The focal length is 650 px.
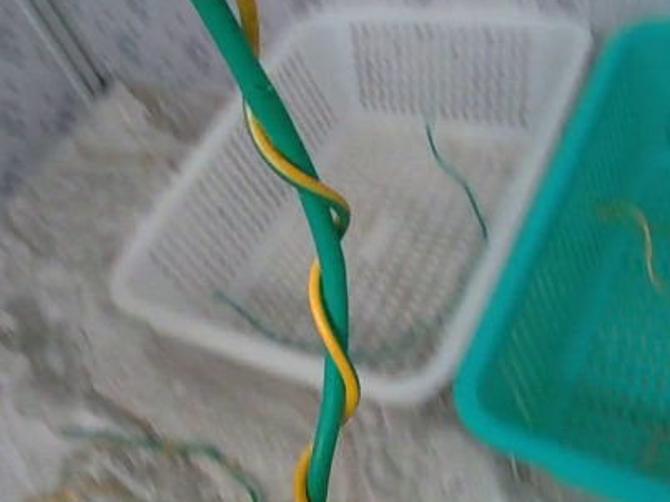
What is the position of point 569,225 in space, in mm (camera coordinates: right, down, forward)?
(153, -16, 433)

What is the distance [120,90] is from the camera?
2.719 feet

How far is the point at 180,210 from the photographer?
506 millimetres

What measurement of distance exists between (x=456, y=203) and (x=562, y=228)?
145 millimetres

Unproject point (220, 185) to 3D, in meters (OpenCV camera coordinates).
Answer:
(-0.095, -0.054, 0.540)

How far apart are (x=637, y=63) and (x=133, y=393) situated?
0.465 meters

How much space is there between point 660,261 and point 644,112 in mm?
118

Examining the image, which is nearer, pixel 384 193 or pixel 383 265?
pixel 383 265

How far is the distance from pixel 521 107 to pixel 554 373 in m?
0.246

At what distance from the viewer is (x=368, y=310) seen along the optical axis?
0.513 m

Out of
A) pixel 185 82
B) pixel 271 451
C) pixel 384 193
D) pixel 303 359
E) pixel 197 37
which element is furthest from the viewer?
pixel 185 82

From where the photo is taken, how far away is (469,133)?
1.981ft

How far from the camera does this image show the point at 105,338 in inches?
22.60

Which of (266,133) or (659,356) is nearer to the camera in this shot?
(266,133)

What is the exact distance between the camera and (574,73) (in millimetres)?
475

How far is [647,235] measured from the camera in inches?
19.31

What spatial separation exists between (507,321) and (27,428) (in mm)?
411

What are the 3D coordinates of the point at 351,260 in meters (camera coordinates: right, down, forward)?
(0.013, 0.008, 0.548)

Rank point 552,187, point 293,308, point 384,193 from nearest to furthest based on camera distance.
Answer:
point 552,187
point 293,308
point 384,193

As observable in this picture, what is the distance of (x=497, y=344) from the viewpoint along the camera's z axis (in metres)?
0.362

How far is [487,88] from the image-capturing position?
0.577 meters

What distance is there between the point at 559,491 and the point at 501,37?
35.3 cm

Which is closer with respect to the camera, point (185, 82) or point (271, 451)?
point (271, 451)
